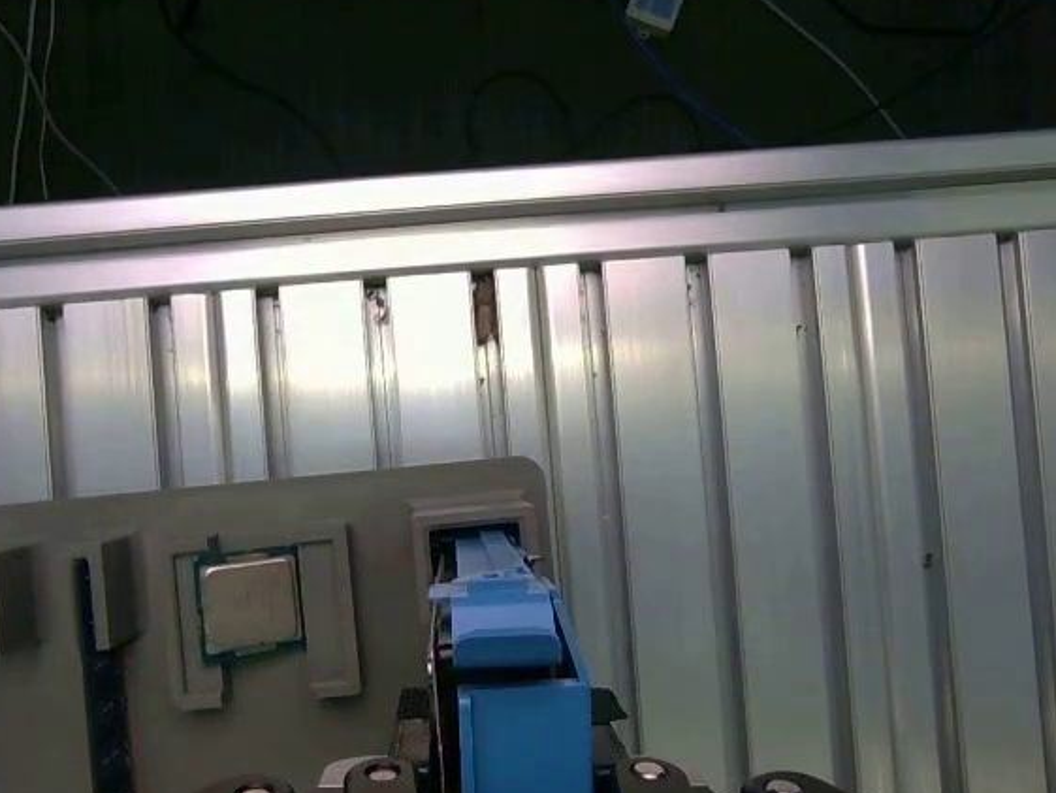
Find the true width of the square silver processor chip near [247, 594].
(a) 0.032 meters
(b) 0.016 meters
a
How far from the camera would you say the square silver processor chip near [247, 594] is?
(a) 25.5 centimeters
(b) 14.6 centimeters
a
